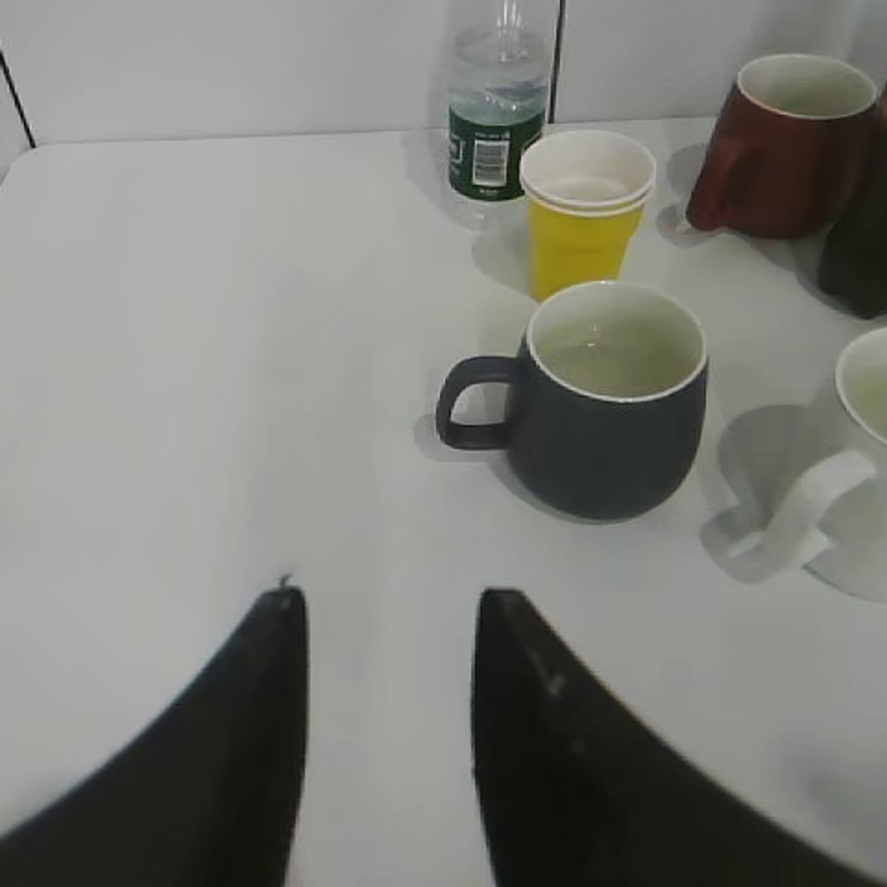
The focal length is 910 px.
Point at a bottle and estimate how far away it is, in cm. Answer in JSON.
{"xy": [503, 41], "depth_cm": 51.8}
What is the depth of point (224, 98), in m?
0.660
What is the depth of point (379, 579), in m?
0.402
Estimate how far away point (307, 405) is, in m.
0.481
